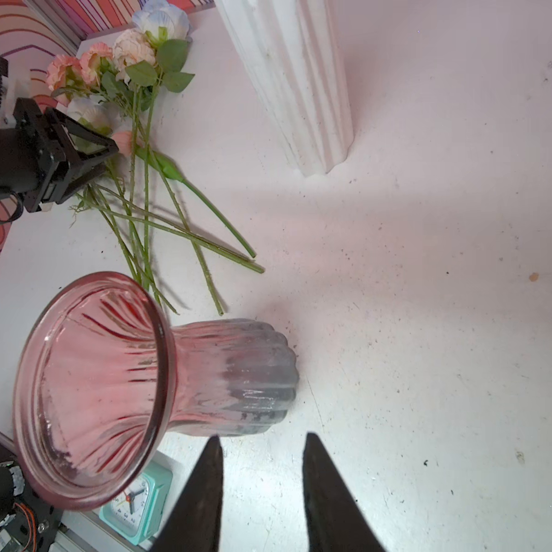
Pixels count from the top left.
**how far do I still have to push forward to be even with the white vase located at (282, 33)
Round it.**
approximately 20 cm

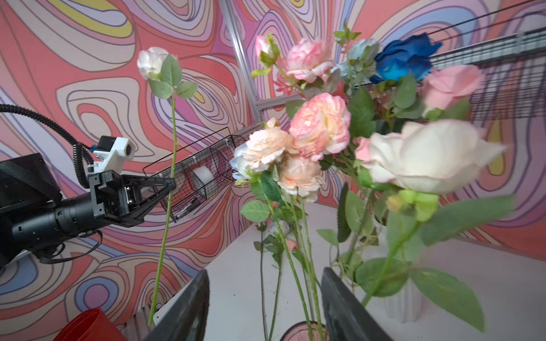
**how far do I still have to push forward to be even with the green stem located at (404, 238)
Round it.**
approximately 7 cm

